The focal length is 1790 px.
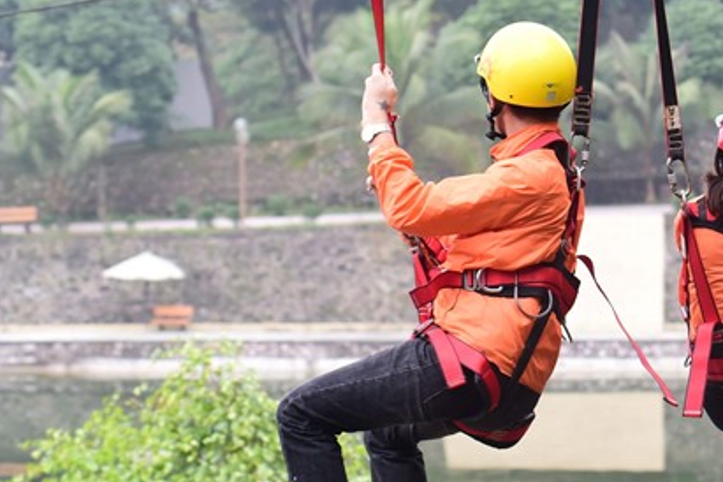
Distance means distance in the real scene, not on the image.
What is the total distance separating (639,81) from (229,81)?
13.2m

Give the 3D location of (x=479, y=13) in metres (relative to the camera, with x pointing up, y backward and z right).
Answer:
(4.78, -37.46, 2.47)

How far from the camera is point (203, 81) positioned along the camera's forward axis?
48065 millimetres

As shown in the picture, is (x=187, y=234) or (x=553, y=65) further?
(x=187, y=234)

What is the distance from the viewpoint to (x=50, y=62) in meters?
40.1

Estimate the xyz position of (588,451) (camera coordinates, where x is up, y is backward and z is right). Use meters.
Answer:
(-2.99, -25.36, 3.22)

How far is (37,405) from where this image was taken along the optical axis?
30744mm

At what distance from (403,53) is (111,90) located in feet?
30.2

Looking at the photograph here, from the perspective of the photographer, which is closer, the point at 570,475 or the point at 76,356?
the point at 570,475

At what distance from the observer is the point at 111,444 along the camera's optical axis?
32.3 ft

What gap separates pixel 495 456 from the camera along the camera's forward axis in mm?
25067

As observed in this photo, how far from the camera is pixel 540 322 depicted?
3818mm

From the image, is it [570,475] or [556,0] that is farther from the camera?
[556,0]

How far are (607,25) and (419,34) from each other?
369 inches

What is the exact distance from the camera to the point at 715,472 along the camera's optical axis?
23693 mm

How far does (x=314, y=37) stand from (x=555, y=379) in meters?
17.4

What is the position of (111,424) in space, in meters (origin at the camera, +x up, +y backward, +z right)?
(-1.01, -10.06, -1.37)

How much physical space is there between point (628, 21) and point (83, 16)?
13432mm

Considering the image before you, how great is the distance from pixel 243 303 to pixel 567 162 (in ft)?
105

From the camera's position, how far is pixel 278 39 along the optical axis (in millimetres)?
45461

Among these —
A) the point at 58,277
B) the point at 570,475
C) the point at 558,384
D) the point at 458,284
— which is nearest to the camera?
the point at 458,284

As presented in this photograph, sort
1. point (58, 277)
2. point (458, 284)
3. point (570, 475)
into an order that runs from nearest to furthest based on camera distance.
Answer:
1. point (458, 284)
2. point (570, 475)
3. point (58, 277)

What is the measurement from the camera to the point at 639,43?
4066 centimetres
